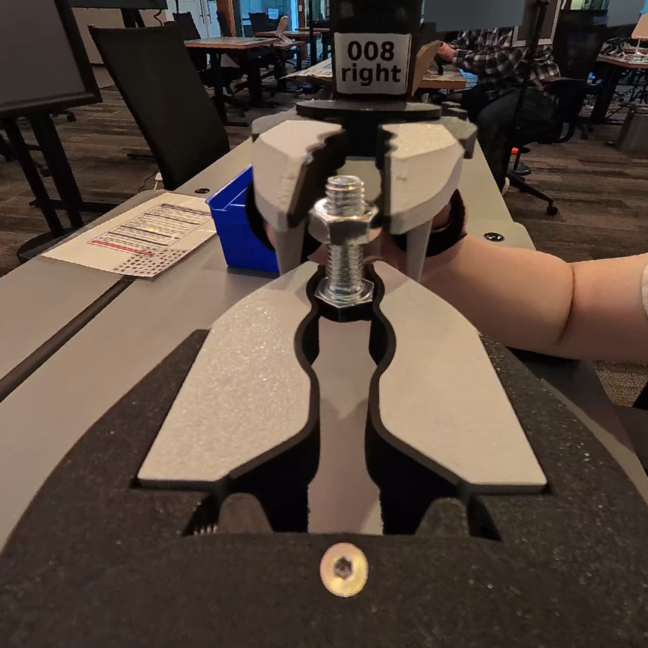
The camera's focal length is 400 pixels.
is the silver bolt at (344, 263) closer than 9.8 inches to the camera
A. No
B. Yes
B. Yes
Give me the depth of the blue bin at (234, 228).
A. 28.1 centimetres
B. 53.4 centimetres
B. 53.4 centimetres
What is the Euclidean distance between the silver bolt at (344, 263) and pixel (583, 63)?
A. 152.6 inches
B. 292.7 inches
A. 152.6 inches
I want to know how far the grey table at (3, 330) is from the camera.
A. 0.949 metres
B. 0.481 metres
B. 0.481 metres
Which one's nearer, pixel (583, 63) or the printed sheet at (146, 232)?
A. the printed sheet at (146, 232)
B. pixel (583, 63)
A. the printed sheet at (146, 232)
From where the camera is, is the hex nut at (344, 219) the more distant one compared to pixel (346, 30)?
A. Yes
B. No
B. No
